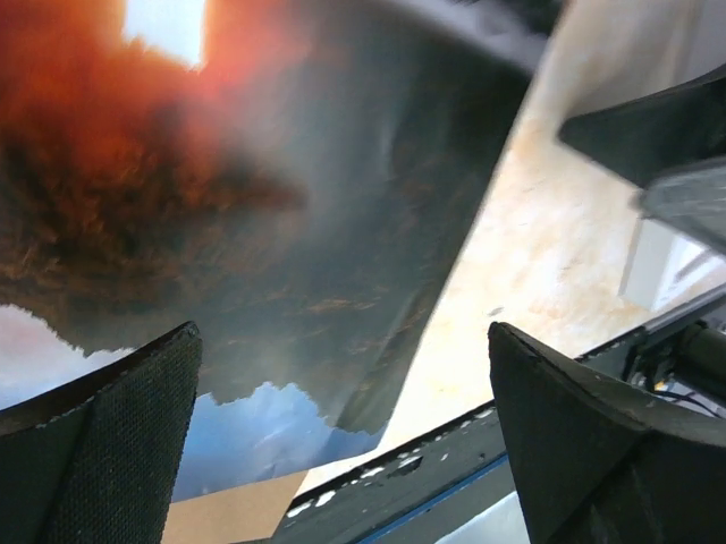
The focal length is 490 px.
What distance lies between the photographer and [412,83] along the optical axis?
0.177 metres

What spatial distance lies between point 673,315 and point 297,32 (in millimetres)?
461

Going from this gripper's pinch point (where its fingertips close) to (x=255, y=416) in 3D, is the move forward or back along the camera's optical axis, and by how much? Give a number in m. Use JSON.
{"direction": "forward", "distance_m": 0.057}

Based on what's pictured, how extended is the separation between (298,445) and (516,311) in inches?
5.99

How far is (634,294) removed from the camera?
369 millimetres

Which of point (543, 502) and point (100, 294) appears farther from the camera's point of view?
point (100, 294)

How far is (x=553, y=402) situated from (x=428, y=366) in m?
0.166

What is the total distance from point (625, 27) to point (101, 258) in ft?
0.824

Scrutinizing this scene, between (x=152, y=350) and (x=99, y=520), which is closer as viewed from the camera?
(x=99, y=520)

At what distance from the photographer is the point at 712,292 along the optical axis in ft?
1.674

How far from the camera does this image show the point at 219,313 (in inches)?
6.78

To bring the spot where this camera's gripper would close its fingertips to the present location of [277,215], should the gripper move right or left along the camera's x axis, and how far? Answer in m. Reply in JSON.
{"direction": "left", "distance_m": 0.024}

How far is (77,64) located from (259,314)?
0.099 metres

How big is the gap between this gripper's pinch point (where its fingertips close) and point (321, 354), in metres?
0.067

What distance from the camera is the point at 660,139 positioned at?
0.242m

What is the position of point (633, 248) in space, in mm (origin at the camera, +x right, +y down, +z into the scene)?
(191, -16, 351)

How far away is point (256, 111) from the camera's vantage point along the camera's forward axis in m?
0.148

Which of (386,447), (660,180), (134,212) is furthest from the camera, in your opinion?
(386,447)

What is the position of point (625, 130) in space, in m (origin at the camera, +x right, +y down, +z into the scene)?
(0.127, -0.069, 0.241)

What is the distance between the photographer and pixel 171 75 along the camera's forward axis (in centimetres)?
13.0

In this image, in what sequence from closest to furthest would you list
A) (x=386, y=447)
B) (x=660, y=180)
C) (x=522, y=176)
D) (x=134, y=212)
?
1. (x=134, y=212)
2. (x=660, y=180)
3. (x=522, y=176)
4. (x=386, y=447)

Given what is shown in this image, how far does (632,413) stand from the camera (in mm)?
84

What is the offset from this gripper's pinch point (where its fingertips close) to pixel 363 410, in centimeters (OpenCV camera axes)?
(0.6, 5.1, 10.1)

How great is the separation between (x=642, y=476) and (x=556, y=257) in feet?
0.779

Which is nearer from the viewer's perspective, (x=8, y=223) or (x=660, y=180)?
(x=8, y=223)

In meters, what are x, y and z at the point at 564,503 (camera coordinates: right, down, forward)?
(0.041, 0.047, 0.100)

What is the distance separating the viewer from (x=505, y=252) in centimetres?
26.3
